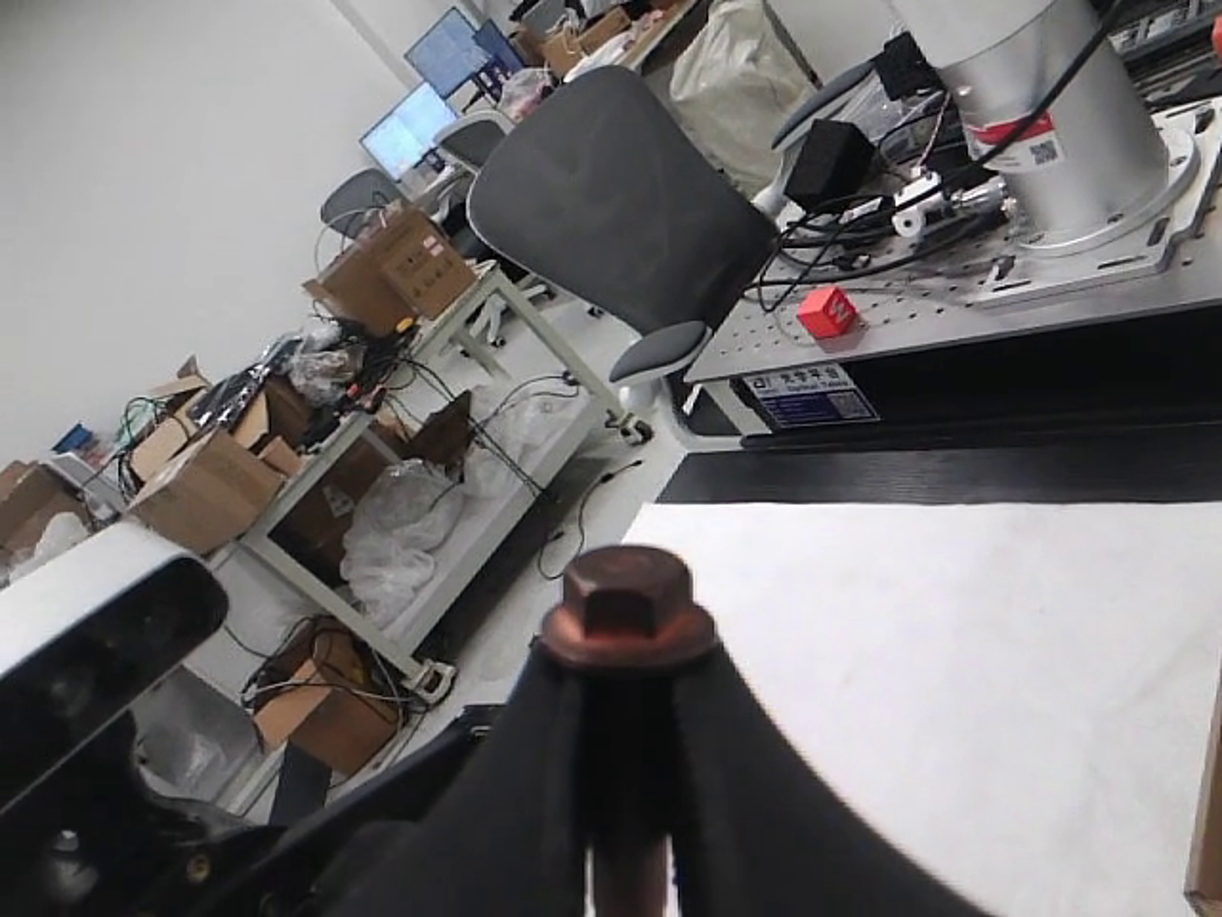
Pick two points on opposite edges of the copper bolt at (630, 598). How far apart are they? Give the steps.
Actual span ≈ 1.4 cm
Edge pixels: (630, 547), (630, 669)
Span in the image = 669 - 547 = 122 px
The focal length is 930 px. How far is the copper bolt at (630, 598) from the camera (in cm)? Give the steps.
Distance from the camera = focal length × actual span / span in the image = 930 × 1.4 / 122 = 10.7 cm
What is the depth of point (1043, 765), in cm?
45.1
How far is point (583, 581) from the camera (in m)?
0.101
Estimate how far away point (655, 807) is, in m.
0.106
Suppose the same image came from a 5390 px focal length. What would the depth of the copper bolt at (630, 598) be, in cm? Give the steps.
Distance from the camera = focal length × actual span / span in the image = 5390 × 1.4 / 122 = 61.9 cm
